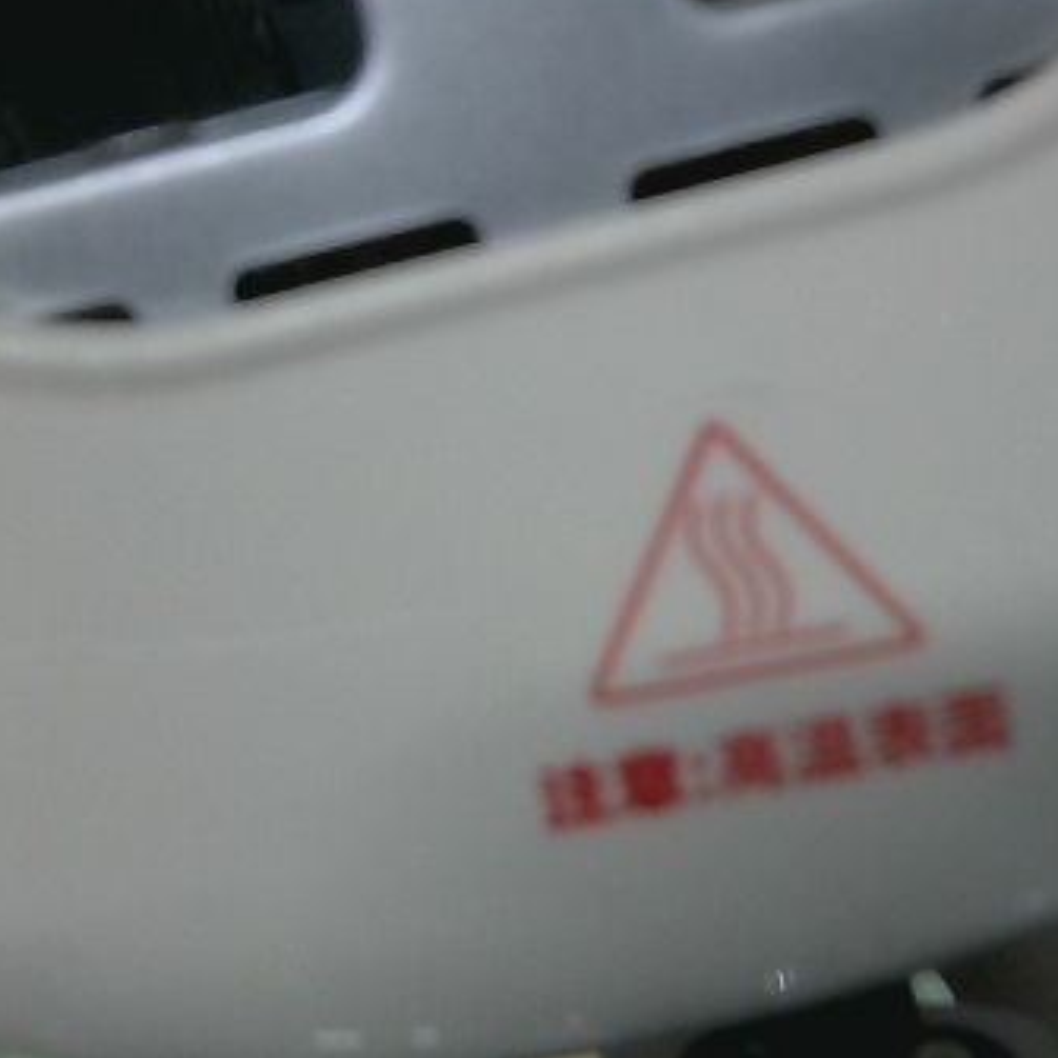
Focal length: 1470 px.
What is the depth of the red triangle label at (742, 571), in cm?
8.0
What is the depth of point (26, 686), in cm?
7.8
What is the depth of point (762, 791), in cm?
7.9
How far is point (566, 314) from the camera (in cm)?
7.5
